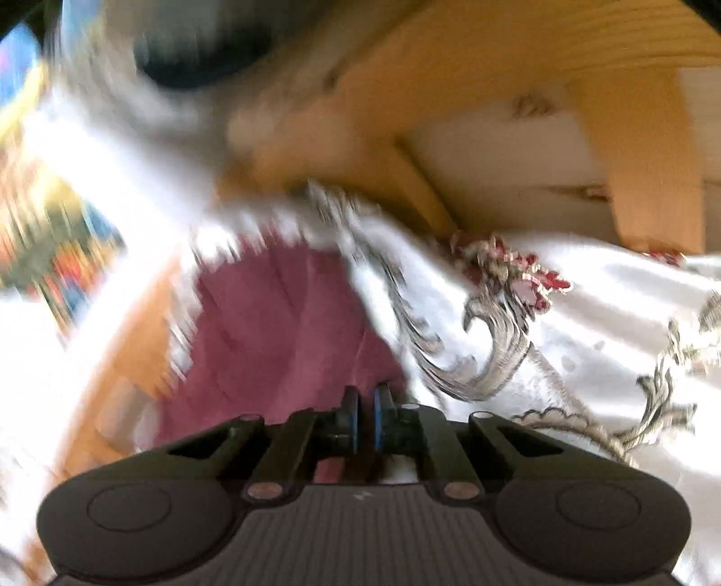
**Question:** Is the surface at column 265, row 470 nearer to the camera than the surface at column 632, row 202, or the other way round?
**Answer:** The surface at column 265, row 470

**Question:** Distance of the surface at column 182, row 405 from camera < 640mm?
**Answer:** Yep

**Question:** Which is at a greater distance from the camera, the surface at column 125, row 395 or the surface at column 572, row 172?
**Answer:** The surface at column 125, row 395

